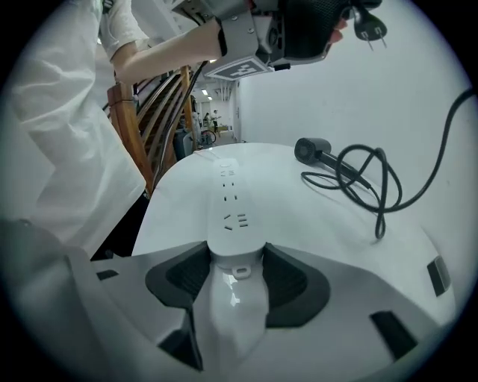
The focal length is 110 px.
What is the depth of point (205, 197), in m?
0.185
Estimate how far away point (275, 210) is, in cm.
15.9
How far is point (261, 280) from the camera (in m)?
0.092
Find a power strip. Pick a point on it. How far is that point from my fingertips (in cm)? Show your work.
Where the fingertips would meet: at (232, 242), depth ~ 10.7 cm
Power strip: at (236, 242), depth ~ 8.8 cm
Forward = object depth - fingertip depth = 8.8 - 10.7 = -1.9 cm
Right of the fingertips ~ 0.4 cm
Down from the fingertips ~ -0.9 cm
Straight-line distance = sqrt(forward**2 + right**2 + down**2) = sqrt((-1.9)**2 + 0.4**2 + (-0.9)**2) = 2.1 cm
